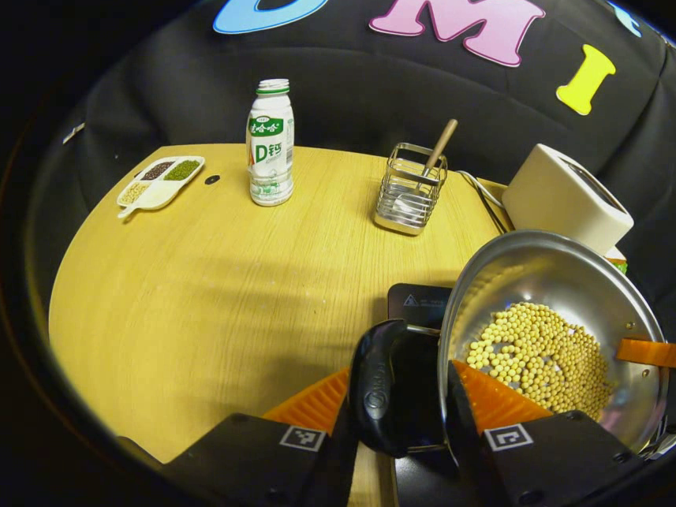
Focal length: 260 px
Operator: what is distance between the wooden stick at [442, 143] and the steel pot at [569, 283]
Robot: around 269 mm
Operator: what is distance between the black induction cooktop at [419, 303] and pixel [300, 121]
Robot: around 536 mm
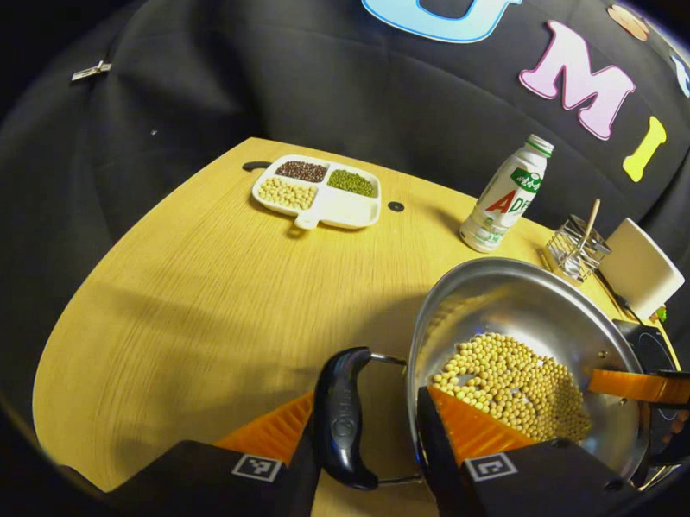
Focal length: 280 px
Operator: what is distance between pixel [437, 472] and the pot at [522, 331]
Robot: around 218 mm
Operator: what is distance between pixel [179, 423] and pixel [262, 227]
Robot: around 222 mm
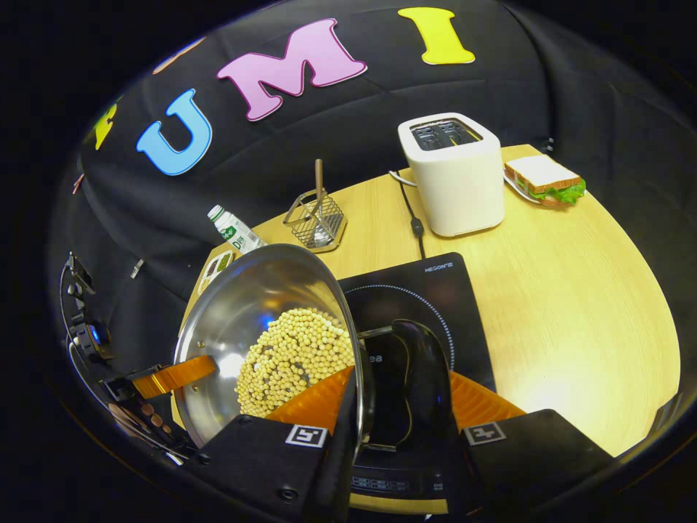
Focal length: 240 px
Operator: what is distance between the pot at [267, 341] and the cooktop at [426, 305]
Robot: around 193 mm
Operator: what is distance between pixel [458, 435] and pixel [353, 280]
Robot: around 273 mm
